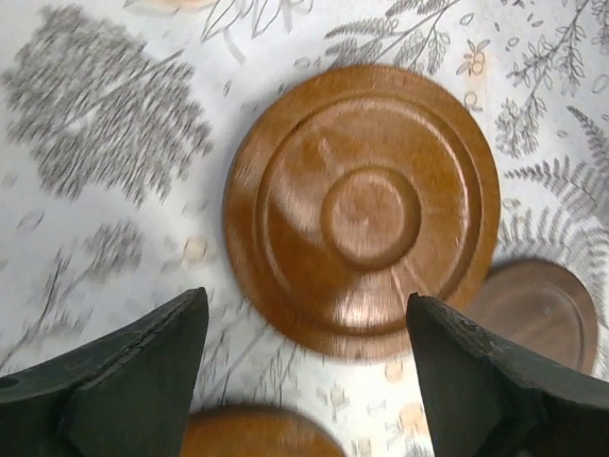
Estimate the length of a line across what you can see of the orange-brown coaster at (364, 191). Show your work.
True size ≈ 10.7 cm
Edge pixels: (248, 296), (475, 124)
Size in pixels = √((475 − 248)² + (296 − 124)²) = 285 px
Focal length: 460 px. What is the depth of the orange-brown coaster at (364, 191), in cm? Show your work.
Depth = focal length × true size ÷ size in pixels = 460 × 10.7 ÷ 285 = 17.3 cm
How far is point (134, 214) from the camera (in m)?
0.153
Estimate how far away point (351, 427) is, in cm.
19.2
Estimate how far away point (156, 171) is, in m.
0.153
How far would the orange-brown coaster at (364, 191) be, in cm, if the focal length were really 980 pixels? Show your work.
Depth = focal length × true size ÷ size in pixels = 980 × 10.7 ÷ 285 = 36.8 cm
